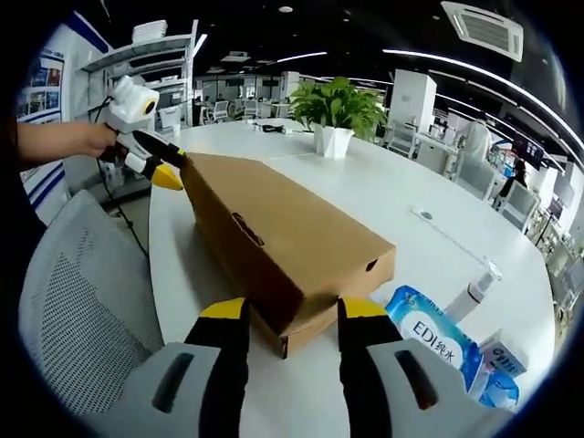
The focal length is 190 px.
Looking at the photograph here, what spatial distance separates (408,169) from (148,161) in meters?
0.92

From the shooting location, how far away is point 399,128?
8.816 ft

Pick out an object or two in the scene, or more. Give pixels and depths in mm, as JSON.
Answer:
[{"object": "green plant", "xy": [339, 101], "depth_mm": 542}, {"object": "blue-and-white wipes pack", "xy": [430, 330], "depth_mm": 152}]

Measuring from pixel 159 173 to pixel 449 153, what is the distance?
139.16 inches

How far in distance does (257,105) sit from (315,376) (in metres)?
6.31

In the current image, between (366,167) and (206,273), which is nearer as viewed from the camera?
(206,273)

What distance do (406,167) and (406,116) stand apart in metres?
5.12

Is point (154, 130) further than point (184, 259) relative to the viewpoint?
Yes

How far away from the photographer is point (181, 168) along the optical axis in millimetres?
277

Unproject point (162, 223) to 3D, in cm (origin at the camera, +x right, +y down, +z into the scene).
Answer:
(-27.1, 1.5, 33.5)

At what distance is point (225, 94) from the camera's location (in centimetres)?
562.0

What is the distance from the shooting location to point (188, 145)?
84.4 centimetres

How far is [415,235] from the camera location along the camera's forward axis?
358 millimetres

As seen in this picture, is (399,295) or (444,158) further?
(444,158)

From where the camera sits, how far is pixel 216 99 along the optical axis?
5.54 meters

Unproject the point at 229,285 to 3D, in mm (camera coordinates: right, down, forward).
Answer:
(-87, 95, 243)

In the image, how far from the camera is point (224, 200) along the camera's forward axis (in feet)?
0.49

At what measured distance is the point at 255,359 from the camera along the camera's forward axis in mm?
162
